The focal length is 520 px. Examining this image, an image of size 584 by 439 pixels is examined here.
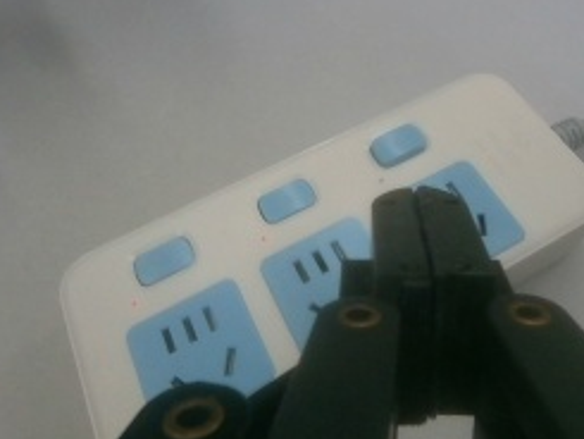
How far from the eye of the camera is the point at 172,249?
0.17 meters

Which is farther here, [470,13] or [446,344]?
[470,13]

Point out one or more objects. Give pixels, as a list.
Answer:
- strip [342,256]

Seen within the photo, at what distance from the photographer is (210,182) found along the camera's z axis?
0.21m

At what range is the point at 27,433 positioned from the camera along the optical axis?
0.18 metres

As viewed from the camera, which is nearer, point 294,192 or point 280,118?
point 294,192

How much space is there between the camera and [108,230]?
0.21 m

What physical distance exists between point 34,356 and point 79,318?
4.2 centimetres

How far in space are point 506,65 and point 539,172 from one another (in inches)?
3.17

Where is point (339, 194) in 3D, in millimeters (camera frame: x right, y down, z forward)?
(16, -8, 167)

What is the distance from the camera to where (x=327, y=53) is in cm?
23.6

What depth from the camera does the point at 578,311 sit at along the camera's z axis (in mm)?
165

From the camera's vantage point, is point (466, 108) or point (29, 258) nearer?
point (466, 108)

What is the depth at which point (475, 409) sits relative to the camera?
3.08 inches

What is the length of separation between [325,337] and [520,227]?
106 mm

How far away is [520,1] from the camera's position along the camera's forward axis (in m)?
0.23

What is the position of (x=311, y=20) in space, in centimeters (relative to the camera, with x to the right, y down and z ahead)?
(1.0, -9.6, 24.7)

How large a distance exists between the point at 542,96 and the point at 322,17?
110 mm
